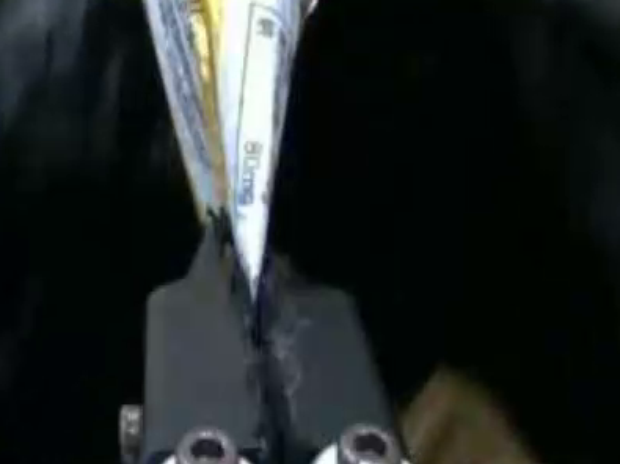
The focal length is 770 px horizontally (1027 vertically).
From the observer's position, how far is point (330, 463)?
3.82 inches

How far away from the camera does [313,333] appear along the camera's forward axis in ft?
0.383

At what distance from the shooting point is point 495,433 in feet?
0.979

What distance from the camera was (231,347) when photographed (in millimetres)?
111

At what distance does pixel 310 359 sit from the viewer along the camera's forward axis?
11.2 centimetres

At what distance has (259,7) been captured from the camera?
4.85 inches

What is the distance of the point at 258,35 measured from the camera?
124mm
